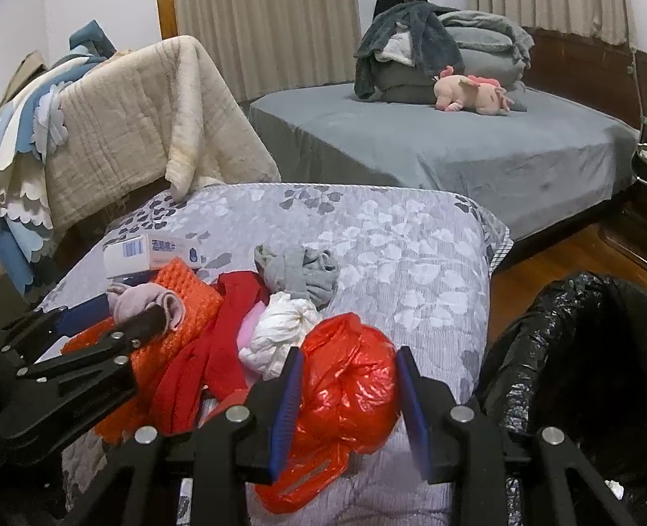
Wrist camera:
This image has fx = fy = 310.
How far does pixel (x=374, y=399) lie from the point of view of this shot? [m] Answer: The camera's distance to pixel (x=374, y=399) comes out to 0.102 meters.
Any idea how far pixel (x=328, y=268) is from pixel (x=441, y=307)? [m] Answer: Taking depth into account, pixel (x=328, y=268) and pixel (x=441, y=307) are 0.095 meters apart.
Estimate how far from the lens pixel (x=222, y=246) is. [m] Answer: The estimated depth of pixel (x=222, y=246) from the camera is 0.354 meters.
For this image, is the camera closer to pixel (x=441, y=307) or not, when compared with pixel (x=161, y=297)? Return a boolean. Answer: False
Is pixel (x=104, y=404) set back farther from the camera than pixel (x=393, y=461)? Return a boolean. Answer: False
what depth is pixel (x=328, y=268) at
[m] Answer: From where the picture was taken, pixel (x=328, y=268) is about 0.251 meters away.
